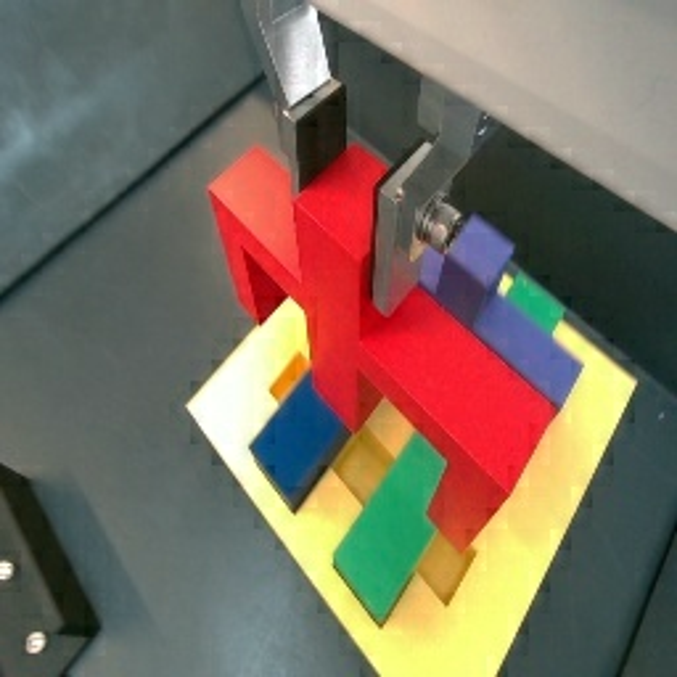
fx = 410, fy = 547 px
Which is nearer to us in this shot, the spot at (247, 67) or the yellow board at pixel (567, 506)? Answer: the yellow board at pixel (567, 506)
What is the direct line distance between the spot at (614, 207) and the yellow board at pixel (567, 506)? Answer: about 6.8 in
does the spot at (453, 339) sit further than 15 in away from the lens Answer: nope
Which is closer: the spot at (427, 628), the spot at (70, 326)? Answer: the spot at (427, 628)
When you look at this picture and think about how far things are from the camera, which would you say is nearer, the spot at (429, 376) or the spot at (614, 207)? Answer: the spot at (429, 376)
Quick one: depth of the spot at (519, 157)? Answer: about 13.6 in
